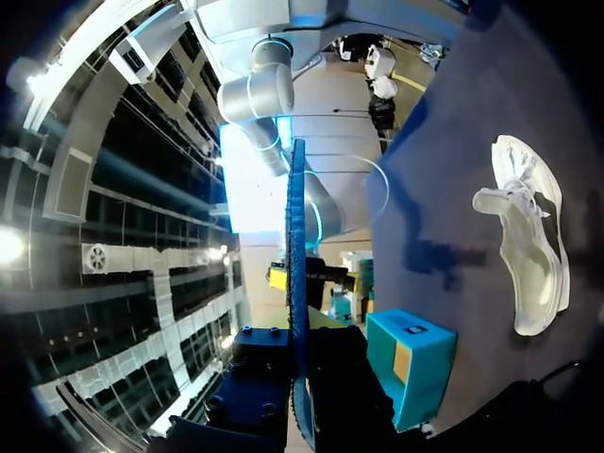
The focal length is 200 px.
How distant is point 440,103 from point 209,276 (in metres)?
6.130

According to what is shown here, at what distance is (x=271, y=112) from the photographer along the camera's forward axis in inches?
16.12

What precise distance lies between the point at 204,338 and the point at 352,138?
228.10 inches

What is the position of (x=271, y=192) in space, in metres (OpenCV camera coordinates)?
(-0.258, -0.357, 1.768)

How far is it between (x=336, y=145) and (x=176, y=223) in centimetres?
414.1

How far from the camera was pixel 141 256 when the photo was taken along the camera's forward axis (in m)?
3.148

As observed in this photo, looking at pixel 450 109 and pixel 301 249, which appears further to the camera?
pixel 450 109

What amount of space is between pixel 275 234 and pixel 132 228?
3.155 metres

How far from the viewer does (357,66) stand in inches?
80.25

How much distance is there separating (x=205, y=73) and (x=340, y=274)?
6.671 metres

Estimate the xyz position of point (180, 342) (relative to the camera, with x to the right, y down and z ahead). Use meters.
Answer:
(-2.859, 2.654, 3.624)

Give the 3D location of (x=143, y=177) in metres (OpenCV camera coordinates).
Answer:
(-3.339, -1.150, 3.199)

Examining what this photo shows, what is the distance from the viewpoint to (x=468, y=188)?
30.9 cm

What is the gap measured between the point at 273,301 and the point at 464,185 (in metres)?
2.432

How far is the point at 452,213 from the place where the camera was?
0.378 meters

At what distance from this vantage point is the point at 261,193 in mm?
1767

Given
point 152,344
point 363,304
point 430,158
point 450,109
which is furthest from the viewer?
point 152,344

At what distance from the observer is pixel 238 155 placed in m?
1.615

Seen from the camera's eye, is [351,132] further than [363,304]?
Yes

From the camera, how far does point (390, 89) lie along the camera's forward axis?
1.669 metres

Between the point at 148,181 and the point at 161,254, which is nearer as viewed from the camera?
the point at 148,181

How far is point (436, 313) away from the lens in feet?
1.407

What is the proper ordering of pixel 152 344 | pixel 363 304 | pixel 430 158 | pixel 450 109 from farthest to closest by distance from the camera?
pixel 152 344 > pixel 363 304 > pixel 430 158 > pixel 450 109
